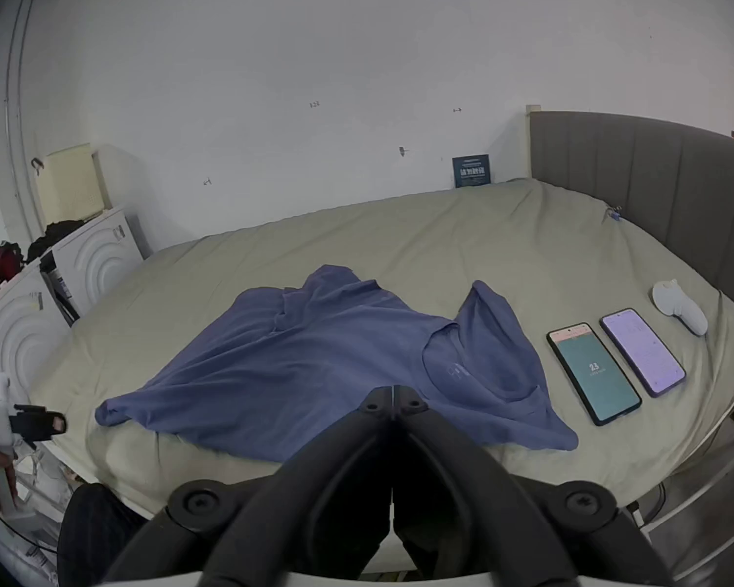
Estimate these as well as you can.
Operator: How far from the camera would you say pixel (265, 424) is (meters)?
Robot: approx. 0.328 m
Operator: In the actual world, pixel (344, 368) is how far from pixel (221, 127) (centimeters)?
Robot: approx. 129.7 cm
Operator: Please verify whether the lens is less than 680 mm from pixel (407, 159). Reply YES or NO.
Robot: NO
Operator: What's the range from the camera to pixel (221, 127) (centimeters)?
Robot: approx. 105.4 cm
